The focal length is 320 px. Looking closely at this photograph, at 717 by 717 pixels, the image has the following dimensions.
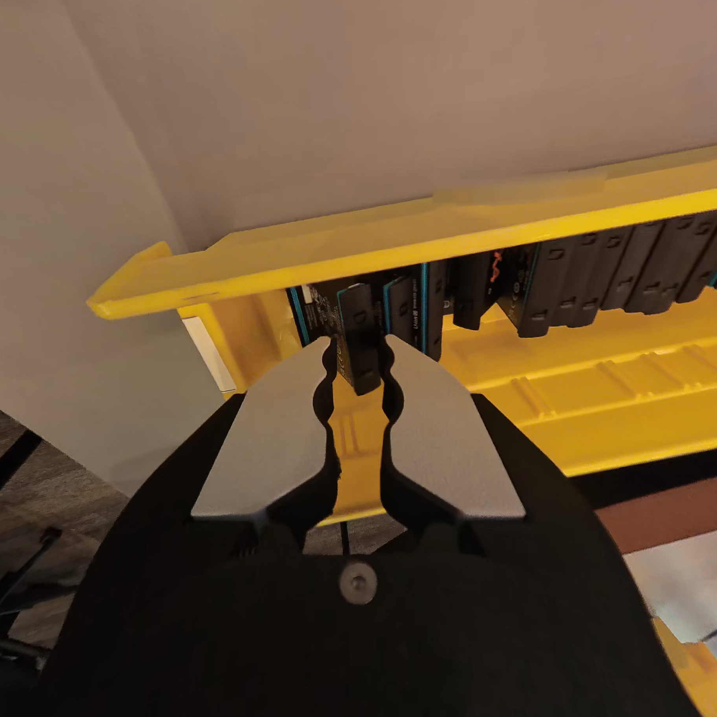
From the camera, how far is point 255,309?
0.541 feet

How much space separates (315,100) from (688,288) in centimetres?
19.4

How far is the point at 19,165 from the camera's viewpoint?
130mm

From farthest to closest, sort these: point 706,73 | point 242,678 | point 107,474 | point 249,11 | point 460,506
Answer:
point 107,474 > point 706,73 > point 249,11 > point 460,506 > point 242,678

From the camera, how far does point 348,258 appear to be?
0.069 metres

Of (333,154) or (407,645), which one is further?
(333,154)

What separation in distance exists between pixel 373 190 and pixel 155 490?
14.8 centimetres

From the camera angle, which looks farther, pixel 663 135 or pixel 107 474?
pixel 107 474

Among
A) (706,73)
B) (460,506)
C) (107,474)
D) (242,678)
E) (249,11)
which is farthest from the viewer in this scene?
(107,474)

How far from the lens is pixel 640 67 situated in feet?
0.454

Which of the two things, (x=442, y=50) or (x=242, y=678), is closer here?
(x=242, y=678)

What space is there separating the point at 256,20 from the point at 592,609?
0.624ft

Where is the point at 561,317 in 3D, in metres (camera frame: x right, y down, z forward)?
(0.099, -0.020, 0.156)

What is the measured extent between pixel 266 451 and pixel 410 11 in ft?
0.536

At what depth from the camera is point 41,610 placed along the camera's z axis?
1.708m

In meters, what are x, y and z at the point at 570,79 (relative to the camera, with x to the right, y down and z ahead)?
(0.091, -0.120, 0.138)

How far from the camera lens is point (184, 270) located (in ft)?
0.274

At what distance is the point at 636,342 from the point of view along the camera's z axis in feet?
0.567

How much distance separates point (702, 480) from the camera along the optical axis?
0.235 m

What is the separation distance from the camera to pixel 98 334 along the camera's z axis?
17.7 centimetres

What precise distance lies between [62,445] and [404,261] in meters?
0.275

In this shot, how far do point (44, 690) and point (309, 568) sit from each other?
0.121ft

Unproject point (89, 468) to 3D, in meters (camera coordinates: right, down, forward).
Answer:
(-0.202, 0.083, 0.235)
